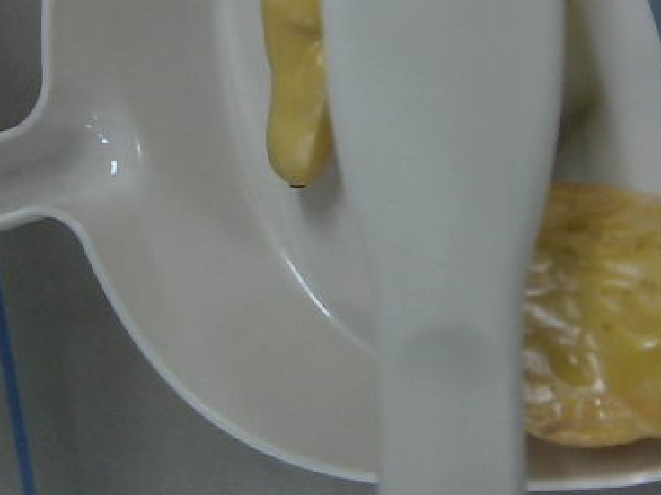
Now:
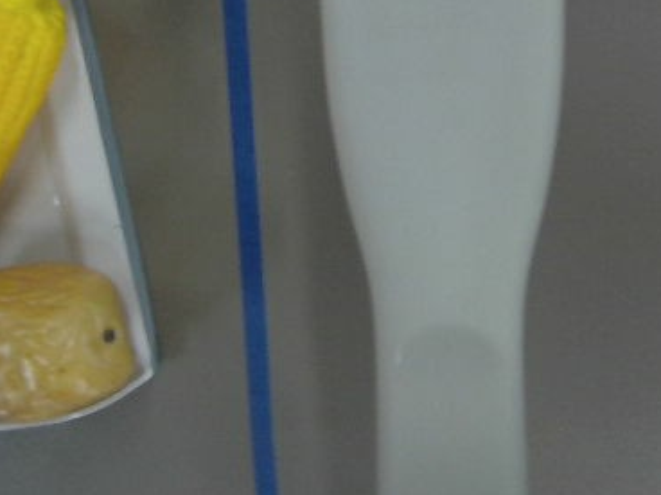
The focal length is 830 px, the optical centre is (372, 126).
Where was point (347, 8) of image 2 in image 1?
moved
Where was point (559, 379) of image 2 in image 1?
out of view
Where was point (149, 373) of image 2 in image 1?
out of view
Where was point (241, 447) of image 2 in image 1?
out of view
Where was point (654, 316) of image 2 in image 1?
out of view
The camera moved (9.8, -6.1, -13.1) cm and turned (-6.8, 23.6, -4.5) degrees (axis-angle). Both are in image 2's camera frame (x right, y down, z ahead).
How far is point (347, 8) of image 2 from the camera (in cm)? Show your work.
Same point in image 1: it moved, so can't triangulate
Depth by eye ≈ 11.6 cm
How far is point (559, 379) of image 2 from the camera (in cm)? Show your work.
Same point in image 1: out of view, so can't triangulate
Depth by eye ≈ 33.1 cm
